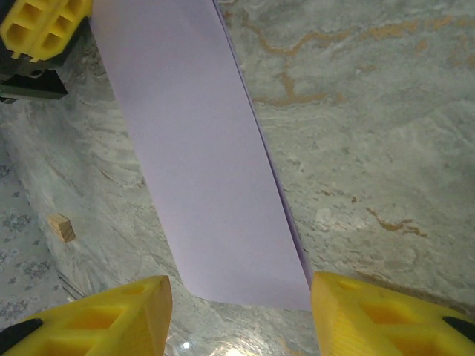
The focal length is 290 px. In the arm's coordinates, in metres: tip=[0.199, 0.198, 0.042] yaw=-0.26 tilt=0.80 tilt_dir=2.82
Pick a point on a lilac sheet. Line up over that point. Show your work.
Lilac sheet: at (201, 163)
Spot straight below the gripper: (295, 248)
Error right in the picture ~ -0.054 m
Error up in the picture ~ 0.023 m
Picture right, in the arm's axes = (cos(yaw), sin(yaw)) = (cos(-0.26), sin(-0.26)) = (0.966, -0.257)
Picture up, in the arm's axes = (-sin(yaw), cos(yaw)) = (0.257, 0.966)
Move = error right * picture right + error up * picture up = -0.054 * (0.966, -0.257) + 0.023 * (0.257, 0.966) = (-0.046, 0.036) m
Target = tip + move = (0.199, 0.198) + (-0.046, 0.036) = (0.153, 0.234) m
Distance to move = sqrt((-0.046)**2 + 0.036**2) = 0.058 m
Lined up to begin with (within 0.02 m)? 0.058 >= 0.02, so no
